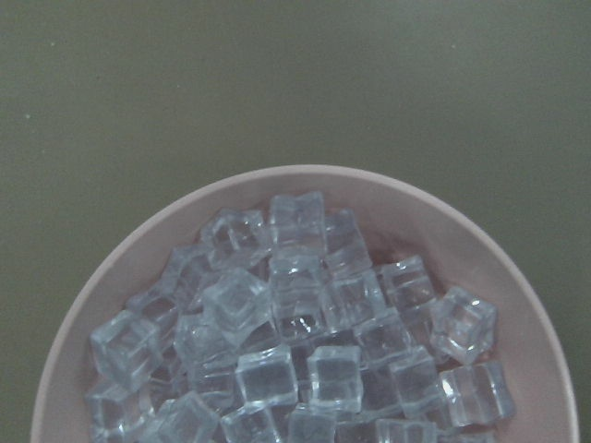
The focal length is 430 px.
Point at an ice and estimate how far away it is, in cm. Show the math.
Position in the image: (464, 318)
Edges: (432, 309), (493, 342)
Size in pixels = sqrt((493 - 432)^2 + (342 - 309)^2) = 69 px
True size: about 3.0 cm
Depth = focal length * true size / size in pixels = 430 * 3.0 / 69 = 18.7 cm
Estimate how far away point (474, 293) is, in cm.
19.7
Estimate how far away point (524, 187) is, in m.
0.271
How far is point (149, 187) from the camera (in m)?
0.266
